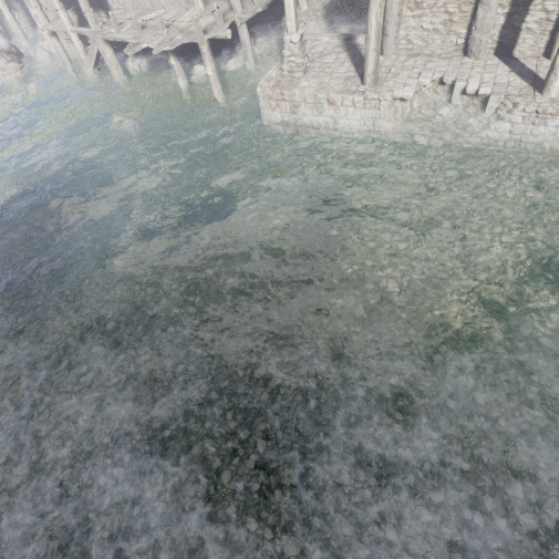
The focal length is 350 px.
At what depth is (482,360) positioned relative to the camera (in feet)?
22.6

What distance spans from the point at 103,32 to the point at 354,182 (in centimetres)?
1401

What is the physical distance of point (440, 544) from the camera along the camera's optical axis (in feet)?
17.7

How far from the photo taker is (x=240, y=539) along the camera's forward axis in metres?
5.75

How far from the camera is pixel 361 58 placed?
1176cm

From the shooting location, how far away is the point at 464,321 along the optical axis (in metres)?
7.38

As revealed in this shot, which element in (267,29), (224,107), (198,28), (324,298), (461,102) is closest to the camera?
(324,298)

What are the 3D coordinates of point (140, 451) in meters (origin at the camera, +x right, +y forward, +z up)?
(-2.63, 6.80, -3.20)

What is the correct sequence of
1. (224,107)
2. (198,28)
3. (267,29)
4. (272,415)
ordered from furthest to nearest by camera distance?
(267,29) → (224,107) → (198,28) → (272,415)

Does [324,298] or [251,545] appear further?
[324,298]

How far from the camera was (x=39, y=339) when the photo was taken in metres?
8.85

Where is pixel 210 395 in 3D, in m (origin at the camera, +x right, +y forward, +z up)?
(-1.39, 7.27, -2.32)

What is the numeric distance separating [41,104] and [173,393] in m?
19.7

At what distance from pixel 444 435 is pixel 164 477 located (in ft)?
16.2

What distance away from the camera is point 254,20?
17.1 m

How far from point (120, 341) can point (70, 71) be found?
1958 cm

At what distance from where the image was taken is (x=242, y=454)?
652 cm

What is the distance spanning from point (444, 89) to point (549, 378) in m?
8.56

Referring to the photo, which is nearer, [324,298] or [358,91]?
[324,298]

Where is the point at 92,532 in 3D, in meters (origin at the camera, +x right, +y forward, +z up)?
(-3.12, 6.08, -4.19)

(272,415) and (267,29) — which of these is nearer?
(272,415)

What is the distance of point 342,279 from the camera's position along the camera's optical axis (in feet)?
27.9

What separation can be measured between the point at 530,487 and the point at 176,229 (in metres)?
9.70
